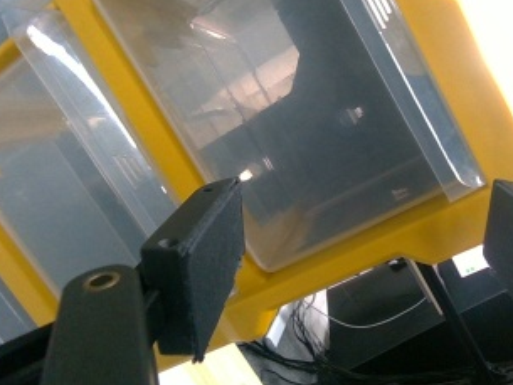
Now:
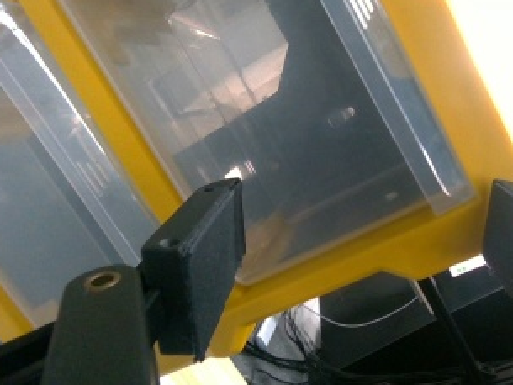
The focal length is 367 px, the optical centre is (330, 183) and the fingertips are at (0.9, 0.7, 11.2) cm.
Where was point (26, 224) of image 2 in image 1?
[62, 216]
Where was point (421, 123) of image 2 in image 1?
[435, 116]
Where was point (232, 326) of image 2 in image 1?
[254, 312]
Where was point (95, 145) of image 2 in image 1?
[127, 141]
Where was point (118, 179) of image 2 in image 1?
[150, 172]
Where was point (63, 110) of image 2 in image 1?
[99, 108]
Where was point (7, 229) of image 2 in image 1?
[44, 221]
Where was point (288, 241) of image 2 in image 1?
[306, 232]
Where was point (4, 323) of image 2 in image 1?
[40, 310]
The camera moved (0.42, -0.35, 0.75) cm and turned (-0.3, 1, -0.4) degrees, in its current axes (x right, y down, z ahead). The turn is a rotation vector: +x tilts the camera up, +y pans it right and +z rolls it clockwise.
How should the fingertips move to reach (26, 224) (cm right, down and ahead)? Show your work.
Same point in image 1: (62, 216)
Lens distortion: small
Corrected for the turn = (62, 216) rotated by (0.3, -1, 0.4) degrees = (52, 213)
Shift in x = 52 - 26 = 26 px
Pixels from centre = 52 - 330 = -278 px
Depth = (focal length · move right - pixels from centre · move ahead) / shift = (367 · 0.42 - (-278) · 0.75) / 26 = (154.14 - (-208.5)) / 26 = 362.64 / 26 = 13.9 cm
Right of the camera ≈ -11.7 cm
Down from the camera ≈ 1.6 cm
Offset = (right, down, depth) - fingertips = (-11.7, 1.6, 13.9) - (0.9, 0.7, 11.2) = (-12.6, 0.9, 2.7) cm
Would closing now pinch that exact spot? no
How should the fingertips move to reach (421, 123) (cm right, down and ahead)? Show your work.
Same point in image 1: (435, 116)
Lens distortion: small
Corrected for the turn = (435, 116) rotated by (0.3, -1, 0.4) degrees = (429, 115)
Shift in x = 429 - 421 = 8 px, too small to triangulate
Depth ≈ 9.7 cm
Right of the camera = (x - centre x) · depth / focal length = (421 - 330) · 9.7 / 367 = 2.4 cm
Down from the camera = (y - centre y) · depth / focal length = (123 - 183) · 9.7 / 367 = -1.6 cm
Offset = (right, down, depth) - fingertips = (2.4, -1.6, 9.7) - (0.9, 0.7, 11.2) = (1.5, -2.3, -1.5) cm
Would closing now pinch that exact spot? no
